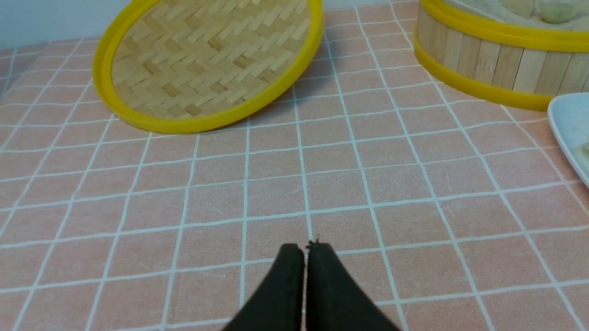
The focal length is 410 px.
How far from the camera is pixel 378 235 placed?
0.949ft

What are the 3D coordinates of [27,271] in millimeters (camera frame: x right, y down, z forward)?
(-189, 71, 293)

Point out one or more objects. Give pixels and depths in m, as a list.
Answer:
- basket (487, 69): 0.380 m

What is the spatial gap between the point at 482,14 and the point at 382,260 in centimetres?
23.7

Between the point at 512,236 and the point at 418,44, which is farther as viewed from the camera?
the point at 418,44

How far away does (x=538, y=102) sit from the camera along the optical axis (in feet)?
1.222

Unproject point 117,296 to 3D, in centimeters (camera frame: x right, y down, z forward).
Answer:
(-11.6, 8.2, 27.1)

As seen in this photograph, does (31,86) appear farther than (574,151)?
Yes

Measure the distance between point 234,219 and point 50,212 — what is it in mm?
151

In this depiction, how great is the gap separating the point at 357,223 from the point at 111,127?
10.55 inches

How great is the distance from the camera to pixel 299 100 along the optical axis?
422mm

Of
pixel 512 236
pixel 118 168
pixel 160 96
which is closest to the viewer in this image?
pixel 512 236

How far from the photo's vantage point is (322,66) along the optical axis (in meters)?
0.469

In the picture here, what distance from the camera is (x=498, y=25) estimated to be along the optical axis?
353 mm

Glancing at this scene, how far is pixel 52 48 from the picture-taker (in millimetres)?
563

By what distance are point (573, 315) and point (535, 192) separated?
0.321 feet

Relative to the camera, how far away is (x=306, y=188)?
329 mm

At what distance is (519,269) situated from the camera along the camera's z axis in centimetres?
26.1
